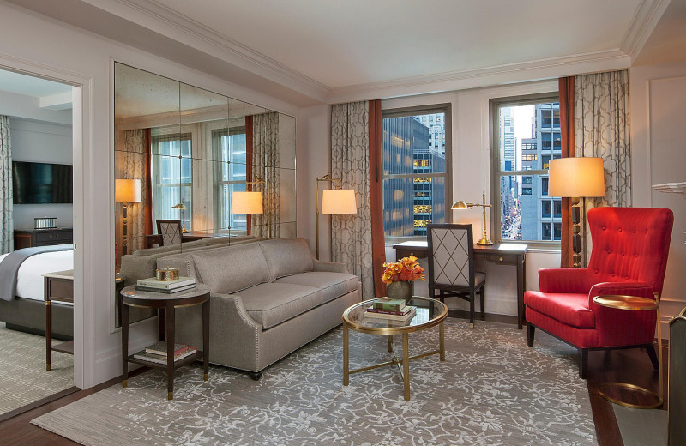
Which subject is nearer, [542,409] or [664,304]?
[542,409]

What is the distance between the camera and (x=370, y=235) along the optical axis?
5414 millimetres

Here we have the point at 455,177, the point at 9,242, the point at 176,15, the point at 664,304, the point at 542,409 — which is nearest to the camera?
the point at 542,409

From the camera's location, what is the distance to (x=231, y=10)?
319 cm

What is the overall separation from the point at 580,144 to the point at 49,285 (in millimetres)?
4940

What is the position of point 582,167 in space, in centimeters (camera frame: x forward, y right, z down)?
(397, 218, -50)

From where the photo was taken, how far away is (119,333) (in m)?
3.28

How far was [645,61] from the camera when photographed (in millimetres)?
3975

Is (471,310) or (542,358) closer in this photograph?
(542,358)

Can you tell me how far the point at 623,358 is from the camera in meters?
3.46

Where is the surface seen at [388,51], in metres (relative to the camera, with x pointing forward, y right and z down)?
(4.10, 0.42, -1.61)

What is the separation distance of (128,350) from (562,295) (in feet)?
11.3

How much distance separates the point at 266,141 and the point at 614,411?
392 cm

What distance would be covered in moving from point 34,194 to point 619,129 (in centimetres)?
761

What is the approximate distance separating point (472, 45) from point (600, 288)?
235 cm

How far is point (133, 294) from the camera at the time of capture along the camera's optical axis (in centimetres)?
290

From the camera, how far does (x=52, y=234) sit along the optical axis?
641 centimetres

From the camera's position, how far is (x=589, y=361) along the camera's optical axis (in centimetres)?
341

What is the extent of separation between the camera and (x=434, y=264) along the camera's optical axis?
14.8 feet

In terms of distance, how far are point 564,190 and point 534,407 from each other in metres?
2.17

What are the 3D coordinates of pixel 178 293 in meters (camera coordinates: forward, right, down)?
(2.96, -1.11, 0.48)

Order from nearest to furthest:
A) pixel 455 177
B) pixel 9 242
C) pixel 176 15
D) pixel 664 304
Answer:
1. pixel 176 15
2. pixel 664 304
3. pixel 455 177
4. pixel 9 242
